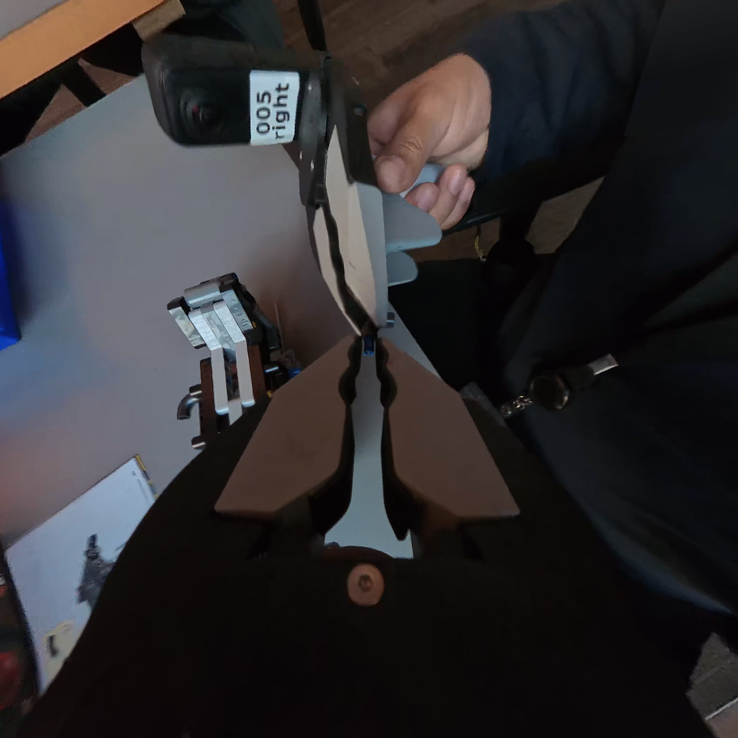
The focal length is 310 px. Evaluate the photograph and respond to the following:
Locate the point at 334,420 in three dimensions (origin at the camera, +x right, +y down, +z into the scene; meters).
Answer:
(-0.010, 0.015, 0.088)

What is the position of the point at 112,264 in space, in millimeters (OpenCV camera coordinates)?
(-251, -102, 303)

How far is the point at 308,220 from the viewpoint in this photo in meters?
0.219

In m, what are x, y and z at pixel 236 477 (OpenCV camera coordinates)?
(-0.030, 0.025, 0.071)

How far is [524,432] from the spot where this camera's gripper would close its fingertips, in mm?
174

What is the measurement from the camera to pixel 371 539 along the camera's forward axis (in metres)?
0.224

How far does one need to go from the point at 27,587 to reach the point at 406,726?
1.199ft

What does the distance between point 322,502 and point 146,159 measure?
423 millimetres

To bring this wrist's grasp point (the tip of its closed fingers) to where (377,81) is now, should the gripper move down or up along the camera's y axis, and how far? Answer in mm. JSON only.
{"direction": "up", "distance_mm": 1081}

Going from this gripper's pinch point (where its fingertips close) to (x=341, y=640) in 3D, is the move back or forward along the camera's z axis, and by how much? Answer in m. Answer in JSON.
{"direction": "back", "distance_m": 0.108}

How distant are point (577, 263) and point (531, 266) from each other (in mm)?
163

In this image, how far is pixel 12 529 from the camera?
0.256m

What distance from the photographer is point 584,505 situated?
0.725ft

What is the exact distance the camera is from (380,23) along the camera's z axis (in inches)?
48.87

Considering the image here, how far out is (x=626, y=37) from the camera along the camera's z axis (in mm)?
196

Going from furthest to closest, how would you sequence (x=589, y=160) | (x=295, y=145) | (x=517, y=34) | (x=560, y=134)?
1. (x=295, y=145)
2. (x=589, y=160)
3. (x=560, y=134)
4. (x=517, y=34)

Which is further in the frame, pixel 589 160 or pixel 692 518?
pixel 589 160

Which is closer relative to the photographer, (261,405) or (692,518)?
(261,405)

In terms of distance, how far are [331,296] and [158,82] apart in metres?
0.157

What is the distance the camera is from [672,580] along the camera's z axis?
0.195 meters

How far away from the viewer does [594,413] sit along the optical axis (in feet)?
0.656

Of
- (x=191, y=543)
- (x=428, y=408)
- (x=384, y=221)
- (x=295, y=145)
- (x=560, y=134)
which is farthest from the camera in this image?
(x=295, y=145)

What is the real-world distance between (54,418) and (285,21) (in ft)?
5.947

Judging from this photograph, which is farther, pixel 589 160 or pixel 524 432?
pixel 589 160

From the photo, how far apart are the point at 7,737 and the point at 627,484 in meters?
0.425

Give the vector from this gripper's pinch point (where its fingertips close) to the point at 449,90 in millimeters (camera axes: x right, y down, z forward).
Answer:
(45, -142, 22)

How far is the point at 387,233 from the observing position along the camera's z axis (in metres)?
0.155
